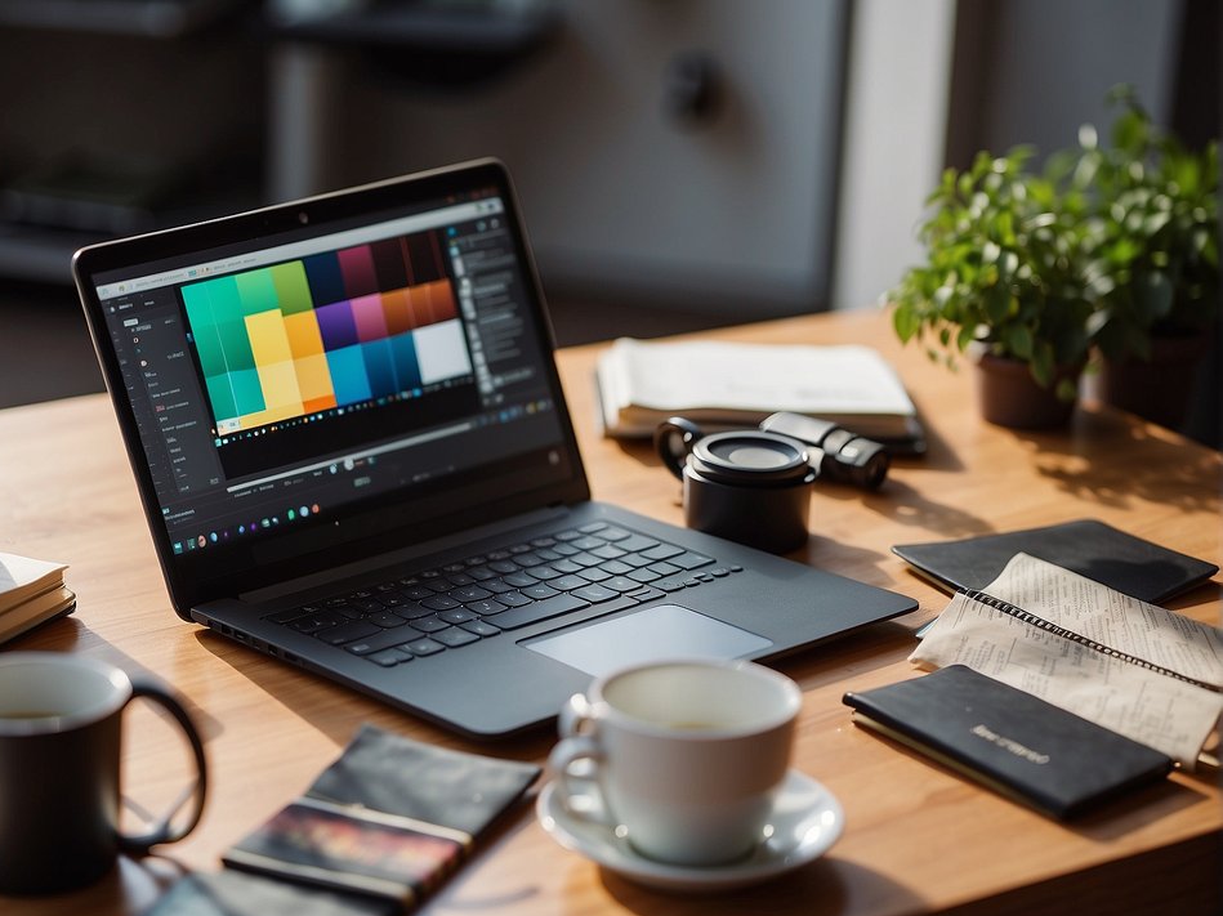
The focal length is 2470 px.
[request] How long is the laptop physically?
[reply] About 0.41 metres
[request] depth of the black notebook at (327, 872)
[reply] About 1.01 metres
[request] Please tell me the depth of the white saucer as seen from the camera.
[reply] About 1.02 metres
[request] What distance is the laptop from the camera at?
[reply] About 1.29 metres
